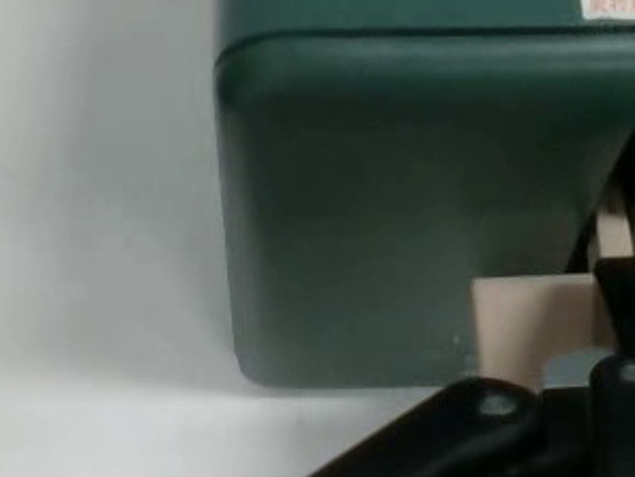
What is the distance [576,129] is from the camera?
188mm

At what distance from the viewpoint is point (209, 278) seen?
34.2cm

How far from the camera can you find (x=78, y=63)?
364 millimetres

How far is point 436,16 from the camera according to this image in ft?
0.585

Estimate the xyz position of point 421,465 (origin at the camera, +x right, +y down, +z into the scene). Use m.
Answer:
(0.011, 0.023, 0.133)

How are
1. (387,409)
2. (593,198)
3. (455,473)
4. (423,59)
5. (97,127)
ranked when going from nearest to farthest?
(455,473) < (423,59) < (593,198) < (387,409) < (97,127)

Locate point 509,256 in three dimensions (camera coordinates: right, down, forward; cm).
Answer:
(3.5, 0.3, 23.5)

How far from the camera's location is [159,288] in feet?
1.118

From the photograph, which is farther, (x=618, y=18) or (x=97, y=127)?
(x=97, y=127)

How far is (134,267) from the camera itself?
34.3 cm

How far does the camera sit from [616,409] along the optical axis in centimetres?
13.6

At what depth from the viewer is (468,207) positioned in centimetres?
21.3

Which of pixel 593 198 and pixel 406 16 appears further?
pixel 593 198

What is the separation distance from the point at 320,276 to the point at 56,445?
11.1 cm

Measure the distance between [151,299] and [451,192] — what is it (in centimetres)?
14.9

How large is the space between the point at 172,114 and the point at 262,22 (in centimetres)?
18.3

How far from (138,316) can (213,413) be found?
0.105ft

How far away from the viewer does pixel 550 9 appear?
0.178 m

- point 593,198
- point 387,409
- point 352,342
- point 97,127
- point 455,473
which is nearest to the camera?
point 455,473

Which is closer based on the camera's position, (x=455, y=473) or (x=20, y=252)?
(x=455, y=473)

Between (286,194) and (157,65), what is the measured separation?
16.8 centimetres

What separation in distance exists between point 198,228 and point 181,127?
30mm

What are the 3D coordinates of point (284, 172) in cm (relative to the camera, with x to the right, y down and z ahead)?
(-0.5, -1.0, 20.0)
